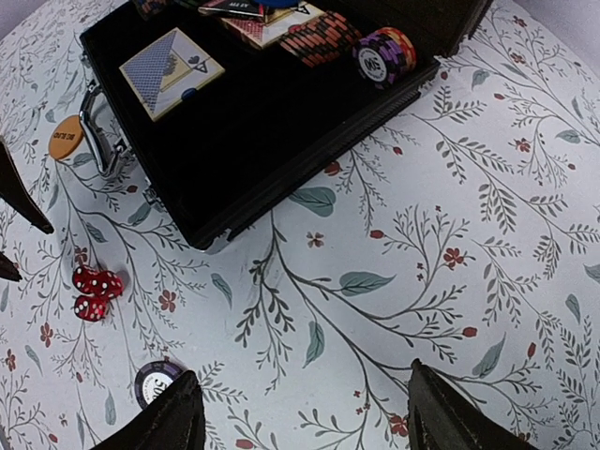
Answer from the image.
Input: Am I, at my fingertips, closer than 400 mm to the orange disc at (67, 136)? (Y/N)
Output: Y
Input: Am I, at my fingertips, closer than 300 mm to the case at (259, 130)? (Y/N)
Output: Y
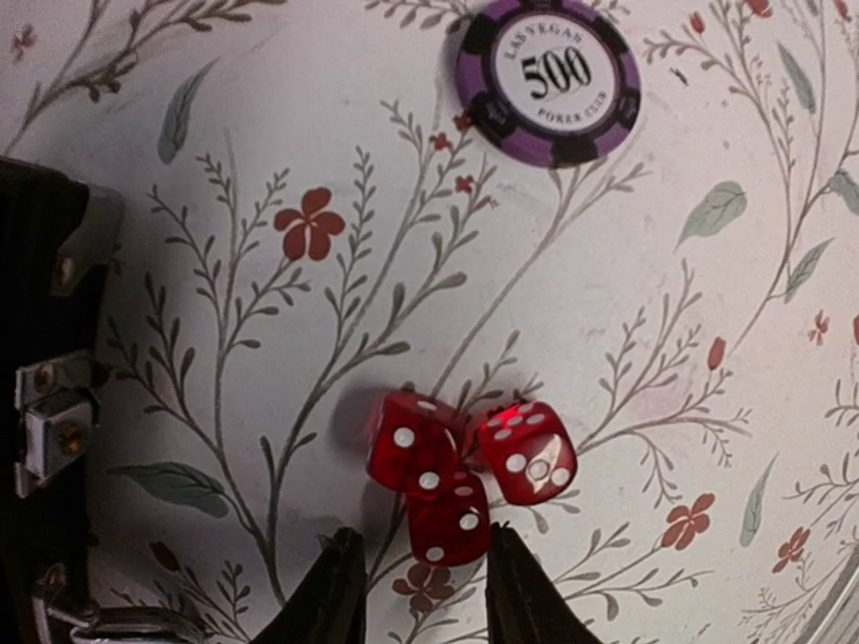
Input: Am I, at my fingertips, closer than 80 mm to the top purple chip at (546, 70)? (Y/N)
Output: N
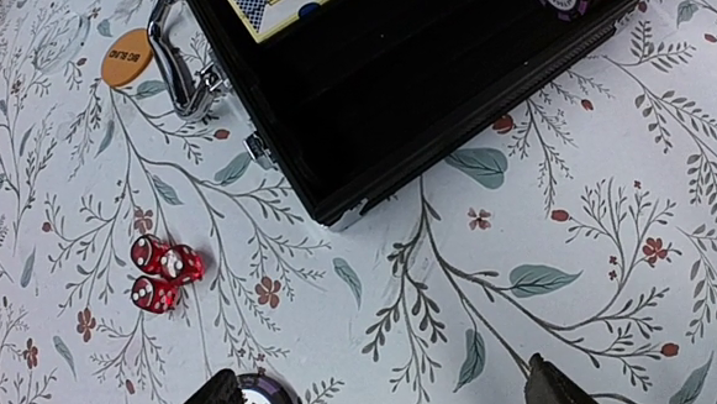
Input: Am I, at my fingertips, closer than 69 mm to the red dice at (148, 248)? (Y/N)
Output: N
